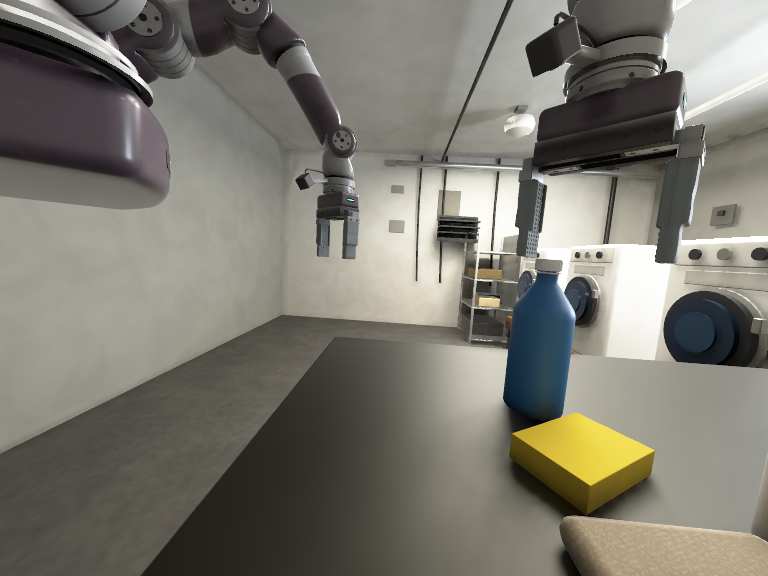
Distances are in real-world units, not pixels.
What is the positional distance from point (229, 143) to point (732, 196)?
5.75m

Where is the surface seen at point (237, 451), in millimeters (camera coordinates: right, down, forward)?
(-800, 893, 1609)

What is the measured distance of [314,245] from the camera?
15.929ft

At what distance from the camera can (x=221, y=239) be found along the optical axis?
319.7cm

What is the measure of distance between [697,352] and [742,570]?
63.58 inches

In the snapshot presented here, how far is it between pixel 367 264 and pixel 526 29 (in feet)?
11.10

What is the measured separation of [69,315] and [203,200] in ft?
4.95

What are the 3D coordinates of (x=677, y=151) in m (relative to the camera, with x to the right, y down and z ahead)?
(0.231, -0.107, 0.232)

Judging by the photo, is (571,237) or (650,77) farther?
(571,237)

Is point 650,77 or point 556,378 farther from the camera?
point 556,378

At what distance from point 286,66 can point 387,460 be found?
26.54 inches

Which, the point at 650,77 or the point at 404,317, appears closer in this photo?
the point at 650,77

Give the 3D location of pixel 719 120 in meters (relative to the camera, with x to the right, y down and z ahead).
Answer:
(3.467, -1.731, 3.046)

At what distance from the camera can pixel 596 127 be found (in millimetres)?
239

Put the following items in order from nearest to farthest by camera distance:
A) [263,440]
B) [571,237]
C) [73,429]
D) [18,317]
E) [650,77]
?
1. [650,77]
2. [263,440]
3. [18,317]
4. [73,429]
5. [571,237]

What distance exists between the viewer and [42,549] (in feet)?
3.44

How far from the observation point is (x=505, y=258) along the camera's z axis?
14.525 feet

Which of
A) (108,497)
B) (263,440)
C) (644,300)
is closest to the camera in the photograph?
(263,440)

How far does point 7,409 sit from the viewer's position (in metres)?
1.51

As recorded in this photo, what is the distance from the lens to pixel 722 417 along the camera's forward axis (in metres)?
0.44

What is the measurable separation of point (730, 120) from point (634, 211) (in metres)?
1.61

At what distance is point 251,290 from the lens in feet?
12.87

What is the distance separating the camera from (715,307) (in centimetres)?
125.5
